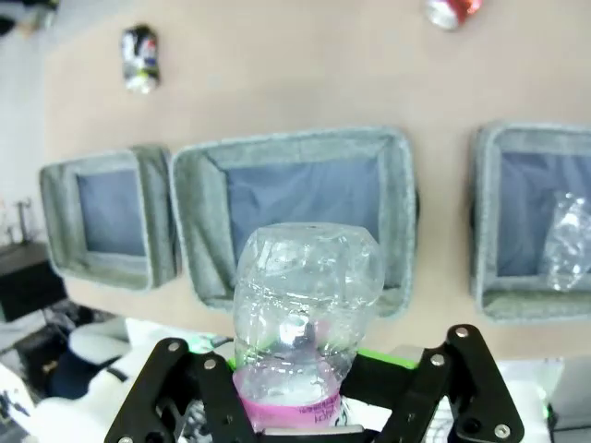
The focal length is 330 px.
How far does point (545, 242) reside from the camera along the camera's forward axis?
1.172 ft

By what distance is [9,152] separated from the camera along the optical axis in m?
2.003

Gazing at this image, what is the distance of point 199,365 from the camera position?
0.348 feet

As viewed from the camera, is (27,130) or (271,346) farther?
(27,130)

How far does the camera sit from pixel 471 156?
374mm

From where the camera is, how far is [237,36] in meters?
0.424

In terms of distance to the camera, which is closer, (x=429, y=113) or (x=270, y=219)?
(x=429, y=113)

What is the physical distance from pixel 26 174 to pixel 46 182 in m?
2.135

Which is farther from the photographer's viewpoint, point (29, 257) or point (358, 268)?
point (29, 257)

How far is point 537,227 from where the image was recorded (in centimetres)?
35.7

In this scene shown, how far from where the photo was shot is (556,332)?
379mm

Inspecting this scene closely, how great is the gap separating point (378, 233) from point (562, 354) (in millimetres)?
369

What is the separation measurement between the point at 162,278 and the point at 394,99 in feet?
1.373

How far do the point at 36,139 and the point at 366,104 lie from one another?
8.091ft

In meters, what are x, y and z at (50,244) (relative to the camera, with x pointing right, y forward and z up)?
(-0.478, 0.547, -0.024)

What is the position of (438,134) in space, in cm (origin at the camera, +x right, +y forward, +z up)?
(18.0, 38.1, 12.1)

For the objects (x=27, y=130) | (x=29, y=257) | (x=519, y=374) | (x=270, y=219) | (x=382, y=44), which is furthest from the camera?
(x=27, y=130)

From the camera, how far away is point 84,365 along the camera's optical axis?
4.435ft

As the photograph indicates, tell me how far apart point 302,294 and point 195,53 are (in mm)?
475

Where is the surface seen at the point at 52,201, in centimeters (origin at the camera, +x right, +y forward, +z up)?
(-47.6, 54.9, 6.0)

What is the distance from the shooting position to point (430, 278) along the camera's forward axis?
425mm

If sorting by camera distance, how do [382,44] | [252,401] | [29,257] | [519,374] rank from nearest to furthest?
[252,401]
[382,44]
[519,374]
[29,257]

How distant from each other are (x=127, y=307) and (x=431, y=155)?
0.605m
